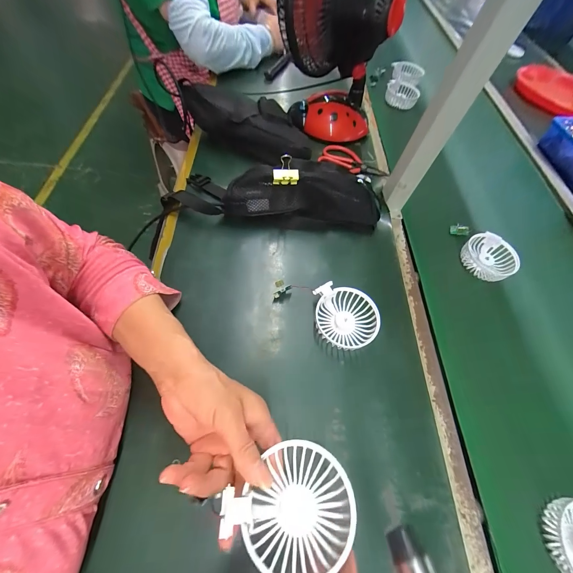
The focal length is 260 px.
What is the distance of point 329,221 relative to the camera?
47.2cm

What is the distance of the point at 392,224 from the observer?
19.73 inches

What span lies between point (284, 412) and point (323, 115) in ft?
2.017

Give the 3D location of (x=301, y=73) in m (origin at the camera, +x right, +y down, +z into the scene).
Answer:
(0.031, -0.441, 0.546)

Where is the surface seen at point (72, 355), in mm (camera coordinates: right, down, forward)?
(-205, 66, 252)

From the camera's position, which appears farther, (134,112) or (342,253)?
(134,112)

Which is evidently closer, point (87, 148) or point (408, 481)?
point (408, 481)

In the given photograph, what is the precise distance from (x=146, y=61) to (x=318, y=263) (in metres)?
0.765

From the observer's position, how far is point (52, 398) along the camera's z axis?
217 millimetres

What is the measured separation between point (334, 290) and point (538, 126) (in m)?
1.107

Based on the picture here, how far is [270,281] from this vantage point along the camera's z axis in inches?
16.63

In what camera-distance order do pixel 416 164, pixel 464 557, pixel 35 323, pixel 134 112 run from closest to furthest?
pixel 35 323
pixel 464 557
pixel 416 164
pixel 134 112

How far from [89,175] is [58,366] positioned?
5.829ft

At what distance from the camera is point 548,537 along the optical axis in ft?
0.978

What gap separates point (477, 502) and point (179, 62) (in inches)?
43.96

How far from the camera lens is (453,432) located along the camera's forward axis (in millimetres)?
341

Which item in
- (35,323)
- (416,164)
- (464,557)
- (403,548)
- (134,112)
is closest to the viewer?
(403,548)

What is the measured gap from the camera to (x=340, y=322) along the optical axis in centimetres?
38.7

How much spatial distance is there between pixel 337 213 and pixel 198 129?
0.381 meters

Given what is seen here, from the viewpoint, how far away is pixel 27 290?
22.0cm

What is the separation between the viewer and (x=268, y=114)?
20.81 inches

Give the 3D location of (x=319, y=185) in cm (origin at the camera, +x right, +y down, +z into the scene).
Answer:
(5.4, -16.8, 43.7)
